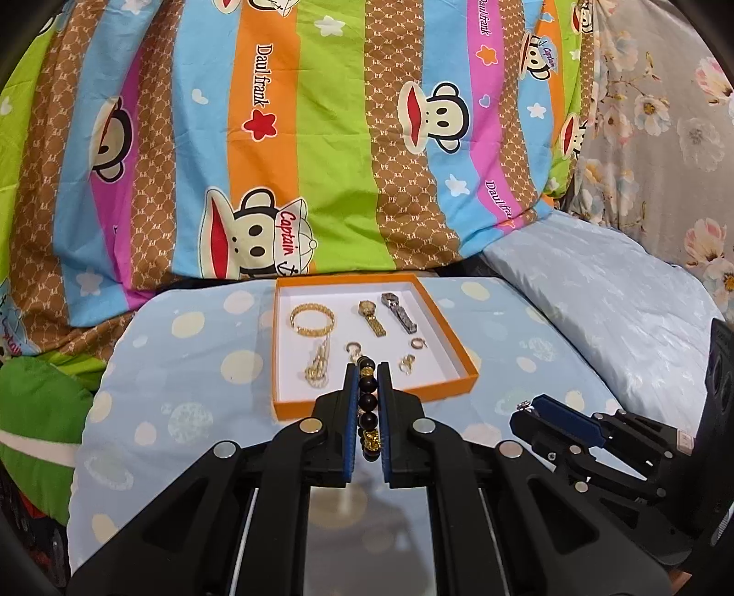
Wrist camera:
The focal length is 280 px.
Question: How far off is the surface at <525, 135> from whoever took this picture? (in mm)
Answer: That's 656 mm.

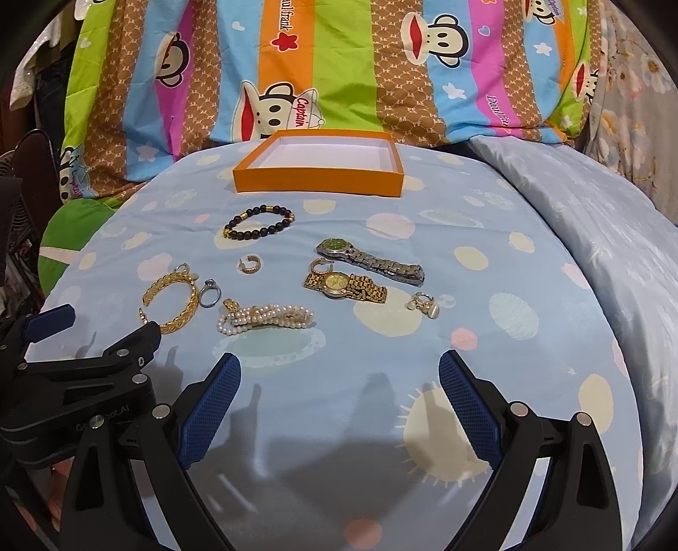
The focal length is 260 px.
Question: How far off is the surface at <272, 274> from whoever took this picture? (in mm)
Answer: That's 208 mm.

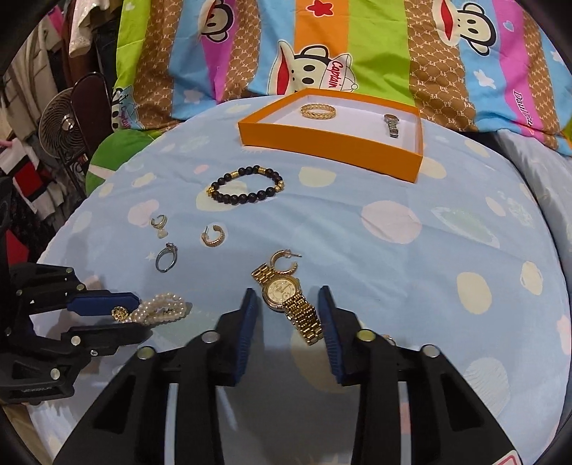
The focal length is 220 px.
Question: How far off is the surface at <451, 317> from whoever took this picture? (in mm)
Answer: That's 104 mm.

